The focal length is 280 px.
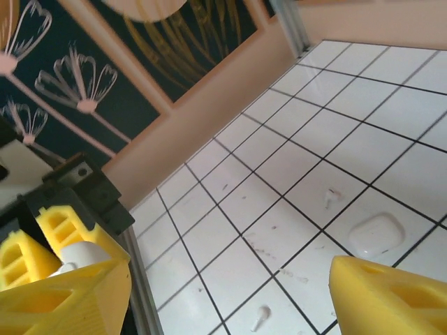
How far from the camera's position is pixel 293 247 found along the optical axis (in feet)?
1.38

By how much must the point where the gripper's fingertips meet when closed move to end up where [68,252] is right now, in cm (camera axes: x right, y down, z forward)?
(-7.1, 0.2, 2.8)

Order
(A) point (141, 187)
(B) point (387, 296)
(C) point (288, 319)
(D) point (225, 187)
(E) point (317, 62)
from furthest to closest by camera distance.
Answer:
(A) point (141, 187) → (E) point (317, 62) → (D) point (225, 187) → (C) point (288, 319) → (B) point (387, 296)

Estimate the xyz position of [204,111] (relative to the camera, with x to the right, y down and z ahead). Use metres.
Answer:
(-0.053, -0.165, 0.770)

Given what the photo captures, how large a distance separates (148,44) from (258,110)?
30.6 cm

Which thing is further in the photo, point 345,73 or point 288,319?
point 345,73

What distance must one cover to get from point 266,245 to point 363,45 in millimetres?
522

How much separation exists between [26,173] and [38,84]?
1.681ft

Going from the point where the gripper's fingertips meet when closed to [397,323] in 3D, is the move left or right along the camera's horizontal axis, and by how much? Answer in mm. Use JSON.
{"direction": "right", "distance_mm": 35}

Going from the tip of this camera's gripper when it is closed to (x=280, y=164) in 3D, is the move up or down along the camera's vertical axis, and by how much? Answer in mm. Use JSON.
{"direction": "up", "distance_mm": 46}

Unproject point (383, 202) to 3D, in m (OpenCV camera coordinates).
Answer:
(0.228, 0.045, 0.389)

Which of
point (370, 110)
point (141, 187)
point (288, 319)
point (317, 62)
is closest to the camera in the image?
point (288, 319)

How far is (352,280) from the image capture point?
0.08m

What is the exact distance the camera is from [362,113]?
1.669ft

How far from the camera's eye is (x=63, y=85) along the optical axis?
0.60 metres

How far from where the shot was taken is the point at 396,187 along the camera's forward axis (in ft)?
1.28

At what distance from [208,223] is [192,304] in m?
0.15

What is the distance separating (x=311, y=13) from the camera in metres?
0.71

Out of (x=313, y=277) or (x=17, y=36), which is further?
(x=17, y=36)

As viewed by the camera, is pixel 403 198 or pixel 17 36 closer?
pixel 403 198

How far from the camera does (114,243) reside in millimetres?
154

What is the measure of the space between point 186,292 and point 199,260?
5.8 cm

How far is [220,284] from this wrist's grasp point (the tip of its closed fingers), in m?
0.39

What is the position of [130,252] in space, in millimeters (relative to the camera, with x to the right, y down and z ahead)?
(-201, 179, 594)

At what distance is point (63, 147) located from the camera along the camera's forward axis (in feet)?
2.14

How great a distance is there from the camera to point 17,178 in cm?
17.7

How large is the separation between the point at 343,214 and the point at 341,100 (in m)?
0.27
